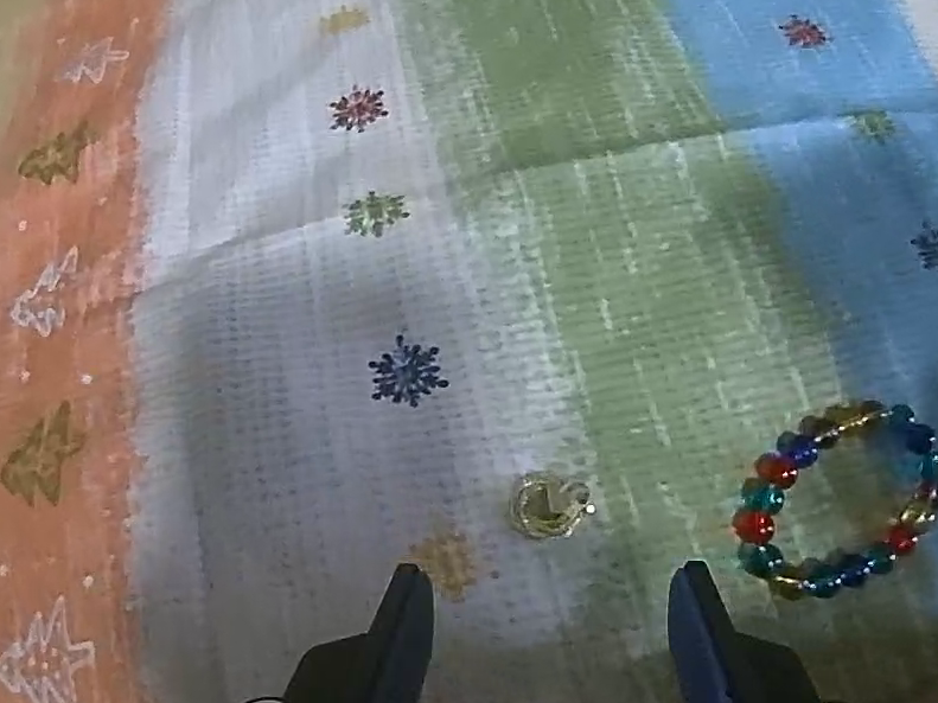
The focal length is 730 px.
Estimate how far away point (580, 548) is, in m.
0.194
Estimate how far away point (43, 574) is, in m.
0.182
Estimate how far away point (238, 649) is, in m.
0.176
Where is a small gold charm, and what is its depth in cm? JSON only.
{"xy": [546, 505], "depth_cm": 19.8}
